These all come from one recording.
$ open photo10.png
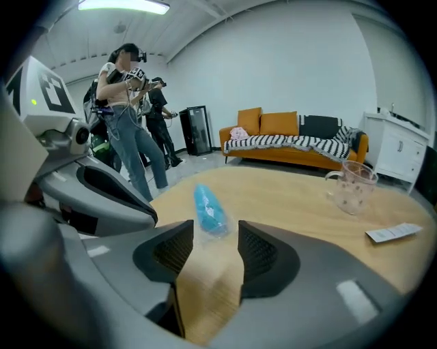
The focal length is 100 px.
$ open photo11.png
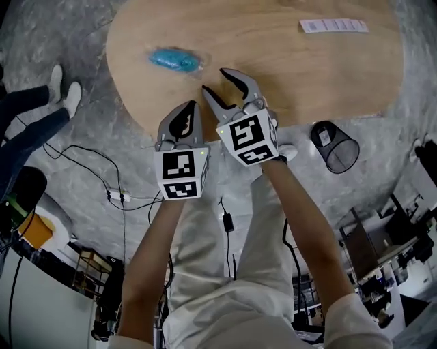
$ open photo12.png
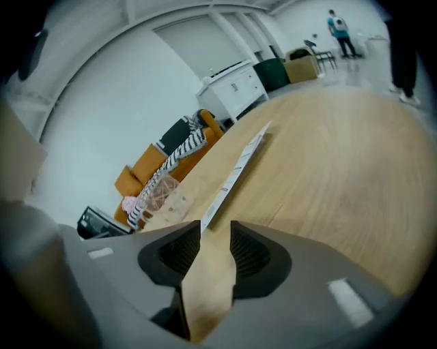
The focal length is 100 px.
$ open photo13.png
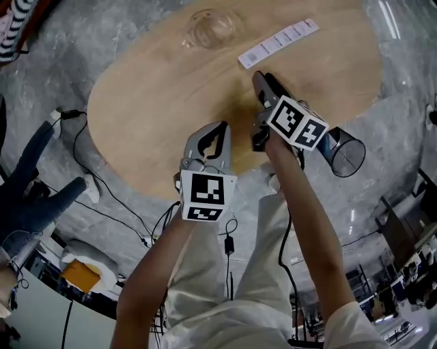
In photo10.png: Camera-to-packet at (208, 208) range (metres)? 0.19
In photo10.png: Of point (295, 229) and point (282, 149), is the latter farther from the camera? Yes
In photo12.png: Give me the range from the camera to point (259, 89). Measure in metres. 1.46
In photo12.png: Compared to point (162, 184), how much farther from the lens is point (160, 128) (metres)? 1.25
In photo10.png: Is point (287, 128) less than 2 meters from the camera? Yes
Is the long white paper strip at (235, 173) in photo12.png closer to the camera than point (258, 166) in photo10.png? Yes
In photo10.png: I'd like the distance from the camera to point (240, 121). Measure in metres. 1.52
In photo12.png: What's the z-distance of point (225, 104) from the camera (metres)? 1.29
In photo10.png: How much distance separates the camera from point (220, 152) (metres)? 2.27
